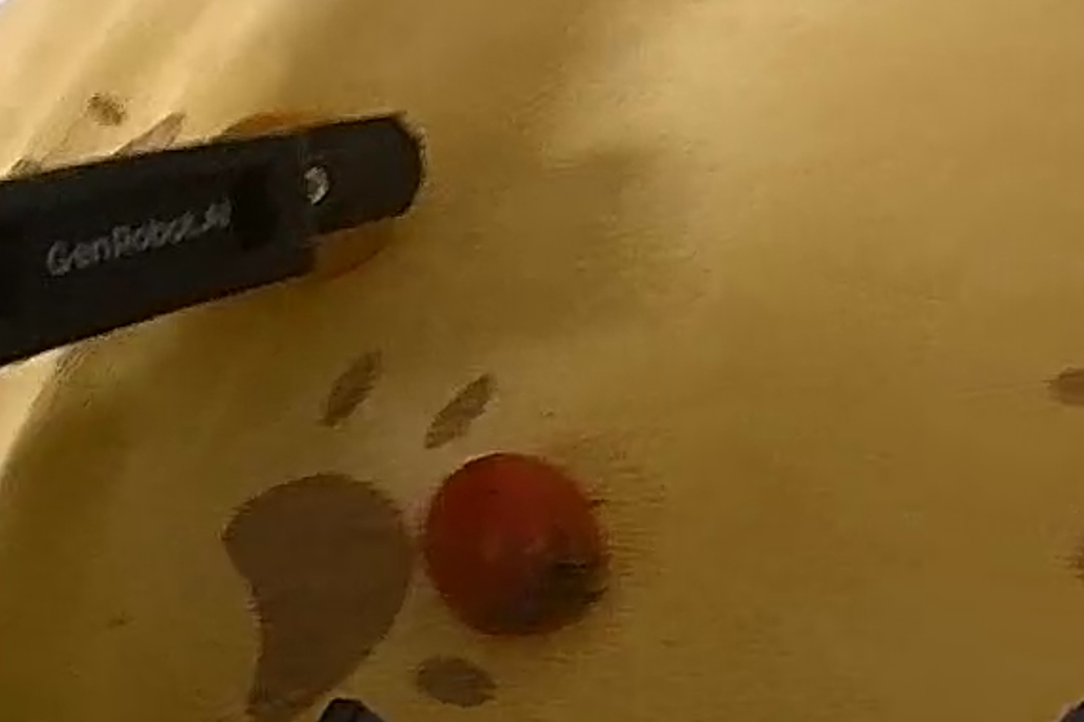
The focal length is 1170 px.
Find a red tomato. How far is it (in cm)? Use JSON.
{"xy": [509, 536], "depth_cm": 16.3}
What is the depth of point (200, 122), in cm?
24.9
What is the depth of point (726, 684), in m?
0.160
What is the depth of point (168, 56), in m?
0.266
